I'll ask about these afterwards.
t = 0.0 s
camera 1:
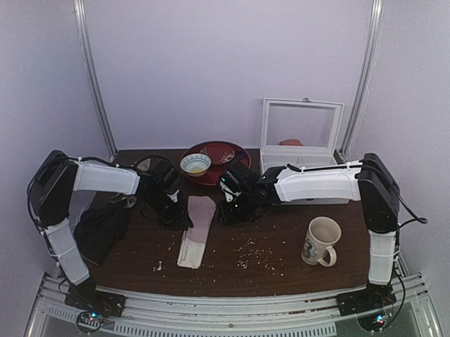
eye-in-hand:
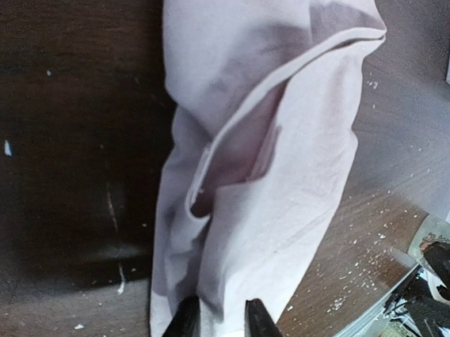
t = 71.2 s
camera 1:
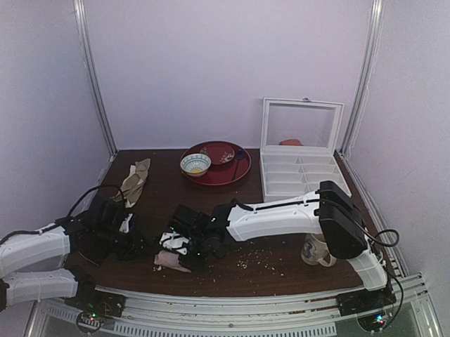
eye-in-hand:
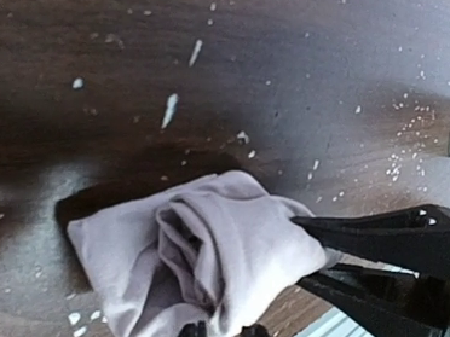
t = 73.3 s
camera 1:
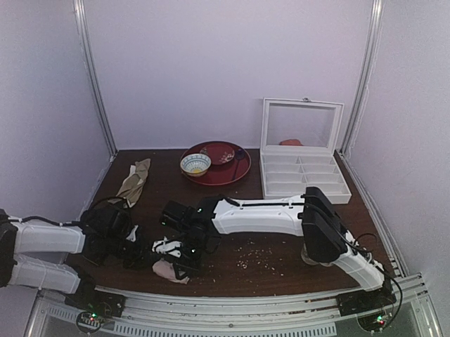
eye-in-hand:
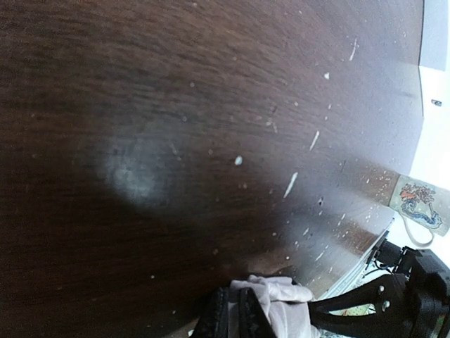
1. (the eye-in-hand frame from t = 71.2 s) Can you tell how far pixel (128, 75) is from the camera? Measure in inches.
The distance from the camera to pixel (128, 75) is 4.9 inches.
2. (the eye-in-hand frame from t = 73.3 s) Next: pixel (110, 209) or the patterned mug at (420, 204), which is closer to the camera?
Depth-wise, of pixel (110, 209) and the patterned mug at (420, 204), the nearer is pixel (110, 209).
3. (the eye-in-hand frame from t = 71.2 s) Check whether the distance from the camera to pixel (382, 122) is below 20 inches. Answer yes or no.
yes
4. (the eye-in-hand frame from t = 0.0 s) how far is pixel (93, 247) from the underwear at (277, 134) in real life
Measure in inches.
The estimated distance from pixel (93, 247) to the underwear at (277, 134) is 2.9 inches.
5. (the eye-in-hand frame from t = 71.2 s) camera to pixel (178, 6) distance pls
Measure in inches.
Pixel (178, 6) has a depth from the camera of 5.1 inches.
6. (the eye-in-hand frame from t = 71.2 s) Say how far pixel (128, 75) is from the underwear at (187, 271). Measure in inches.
The underwear at (187, 271) lies at a distance from pixel (128, 75) of about 2.5 inches.
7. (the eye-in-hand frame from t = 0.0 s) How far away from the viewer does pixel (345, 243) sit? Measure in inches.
In camera coordinates, pixel (345, 243) has a depth of 7.1 inches.
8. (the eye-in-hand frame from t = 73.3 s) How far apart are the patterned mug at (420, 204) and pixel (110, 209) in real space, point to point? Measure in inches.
A string stretched from the patterned mug at (420, 204) to pixel (110, 209) would measure 19.1 inches.
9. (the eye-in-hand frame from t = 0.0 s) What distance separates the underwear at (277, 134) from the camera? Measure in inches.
The underwear at (277, 134) sits 3.5 inches from the camera.
